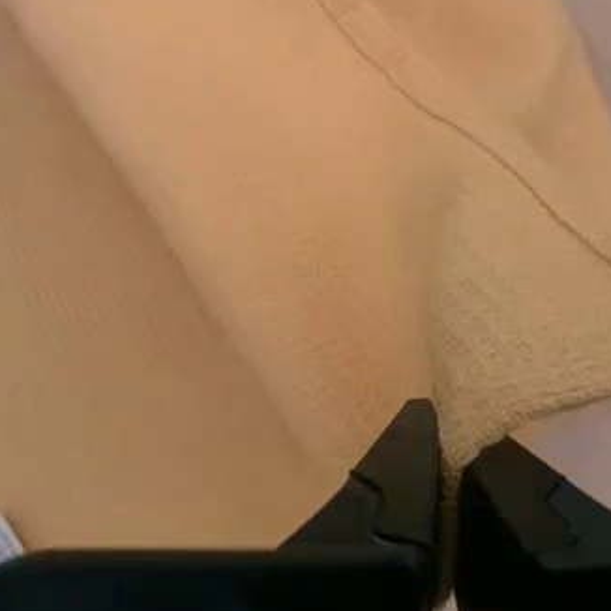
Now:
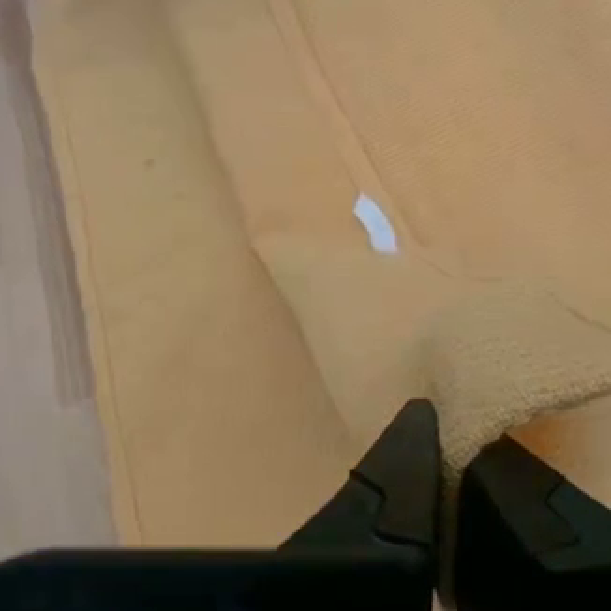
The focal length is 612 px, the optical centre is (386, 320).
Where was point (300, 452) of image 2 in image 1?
[31, 482]
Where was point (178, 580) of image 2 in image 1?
on the gripper
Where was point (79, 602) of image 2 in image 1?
on the gripper
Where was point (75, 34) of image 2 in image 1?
out of view
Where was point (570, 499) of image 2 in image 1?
on the gripper
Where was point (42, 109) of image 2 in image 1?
out of view
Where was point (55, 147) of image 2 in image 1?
out of view
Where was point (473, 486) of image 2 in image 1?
on the gripper
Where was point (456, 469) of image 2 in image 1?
on the gripper
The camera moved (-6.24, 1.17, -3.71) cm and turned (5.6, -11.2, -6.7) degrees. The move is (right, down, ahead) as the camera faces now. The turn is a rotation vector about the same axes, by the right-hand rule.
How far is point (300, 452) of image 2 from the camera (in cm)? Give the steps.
Same point in image 1: (31, 482)
Lens distortion: small
With the camera's turn undone = (31, 482) rotated by (-5.6, 11.2, 6.7) degrees = (151, 496)
Parallax in x = 151 - 300 = -149 px
Pixels from centre = 151 - 386 = -235 px
Depth = (focal length * move right - pixels from centre * move ahead) / parallax = (612 * (-6.24) - (-235) * (-3.71)) / (-149) = (-3818.88 - 871.85) / (-149) = -4690.73 / (-149) = 31.5 cm
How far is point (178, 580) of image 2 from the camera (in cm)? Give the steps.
Same point in image 1: it moves with the camera, so can't triangulate
Depth by eye ≈ 3.5 cm
